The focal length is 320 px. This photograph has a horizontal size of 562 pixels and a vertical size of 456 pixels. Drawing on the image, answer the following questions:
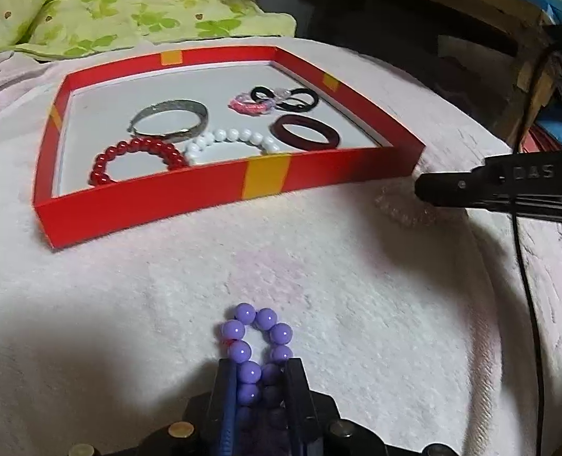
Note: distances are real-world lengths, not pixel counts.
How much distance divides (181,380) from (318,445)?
71 mm

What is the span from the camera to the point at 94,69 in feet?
0.974

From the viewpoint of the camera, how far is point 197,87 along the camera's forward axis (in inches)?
12.04

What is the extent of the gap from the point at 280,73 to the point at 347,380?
0.365 metres

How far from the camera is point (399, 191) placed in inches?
9.08

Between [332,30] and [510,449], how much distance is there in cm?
122.6

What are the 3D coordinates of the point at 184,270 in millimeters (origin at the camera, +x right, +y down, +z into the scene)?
(-47, 20, 152)

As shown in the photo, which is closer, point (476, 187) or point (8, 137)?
point (476, 187)

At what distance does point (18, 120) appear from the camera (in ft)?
0.897

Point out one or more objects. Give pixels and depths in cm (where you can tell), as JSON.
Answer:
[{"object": "red tray", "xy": [172, 209], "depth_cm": 17.0}, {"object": "purple bead bracelet", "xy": [256, 350]}, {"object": "clear bracelet", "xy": [405, 209]}]

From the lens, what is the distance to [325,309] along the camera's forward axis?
14.8cm

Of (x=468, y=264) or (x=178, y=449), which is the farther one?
(x=468, y=264)

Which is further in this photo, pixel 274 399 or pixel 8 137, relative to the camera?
pixel 8 137

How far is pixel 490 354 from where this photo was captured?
14.0cm

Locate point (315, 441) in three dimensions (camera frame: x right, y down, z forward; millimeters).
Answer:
(10, 51, 65)

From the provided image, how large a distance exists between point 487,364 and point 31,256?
0.867 feet

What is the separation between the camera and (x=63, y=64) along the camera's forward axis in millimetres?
420

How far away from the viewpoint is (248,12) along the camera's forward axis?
2.371ft
